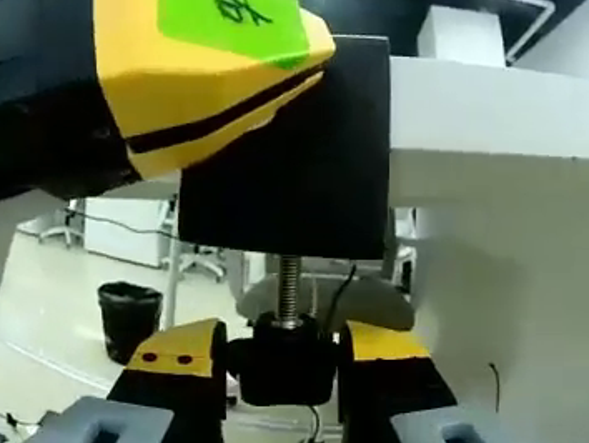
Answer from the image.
Tell me how far into the scene the point at x=172, y=69 sits, measured from the camera.
(a) 0.021 metres
(b) 0.040 metres
Answer: b
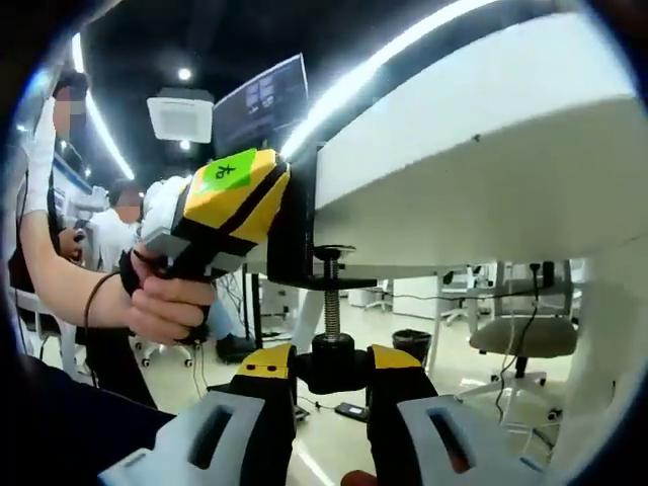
Tell me how far into the scene the point at x=281, y=93 sits, measured from the camera.
(a) 0.346 metres
(b) 0.711 metres
Answer: b
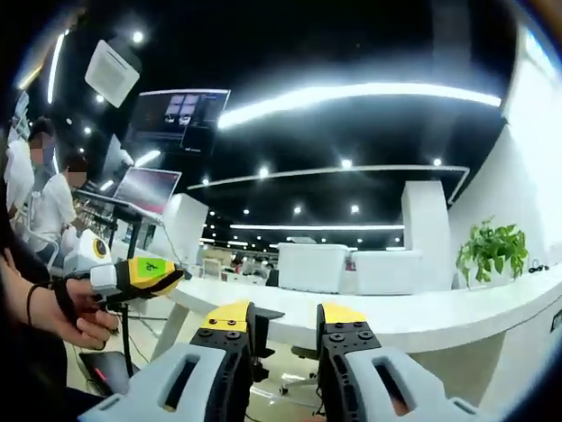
Tell me how far into the scene the point at x=336, y=148 sits, measured from the camera.
(a) 1.782 metres
(b) 4.778 metres
(c) 7.824 metres
(d) 2.918 metres
Answer: d
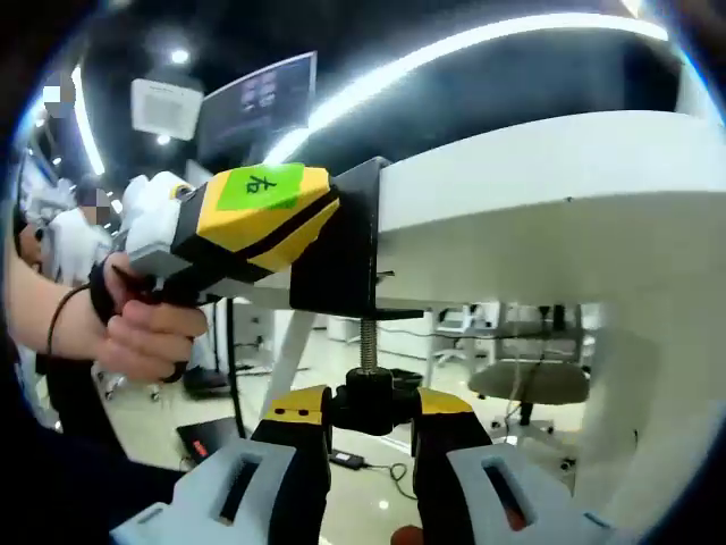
Tell me how far into the scene the point at x=207, y=394 sits, measured from the camera.
(a) 1.069 metres
(b) 0.683 metres
Answer: a
